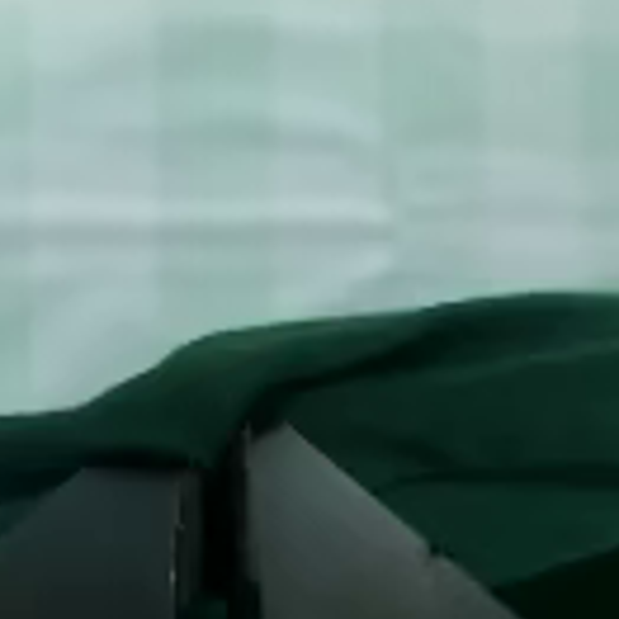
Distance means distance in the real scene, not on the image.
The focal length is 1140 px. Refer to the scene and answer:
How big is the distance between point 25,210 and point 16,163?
14 millimetres

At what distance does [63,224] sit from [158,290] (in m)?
0.035

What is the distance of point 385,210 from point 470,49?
65 mm

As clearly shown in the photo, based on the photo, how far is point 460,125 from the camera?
387mm

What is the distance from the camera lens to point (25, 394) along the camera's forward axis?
1.086 ft

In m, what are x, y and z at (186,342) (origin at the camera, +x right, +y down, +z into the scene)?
(-0.038, 0.010, 0.350)

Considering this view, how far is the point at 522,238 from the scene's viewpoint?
39.5cm

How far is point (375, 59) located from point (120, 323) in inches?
4.81

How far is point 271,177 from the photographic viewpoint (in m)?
0.362

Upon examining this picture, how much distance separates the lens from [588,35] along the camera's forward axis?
0.406m

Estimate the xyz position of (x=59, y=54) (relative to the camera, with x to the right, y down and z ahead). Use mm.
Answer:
(-75, -77, 335)

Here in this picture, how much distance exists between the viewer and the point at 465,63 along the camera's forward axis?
15.26 inches

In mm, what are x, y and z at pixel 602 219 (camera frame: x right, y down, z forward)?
(103, -32, 407)

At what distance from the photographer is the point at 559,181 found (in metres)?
0.401

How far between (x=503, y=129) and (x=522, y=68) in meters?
0.023

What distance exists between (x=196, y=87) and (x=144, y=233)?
0.162 ft

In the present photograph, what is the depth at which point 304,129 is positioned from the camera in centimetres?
36.6

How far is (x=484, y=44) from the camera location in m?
0.391
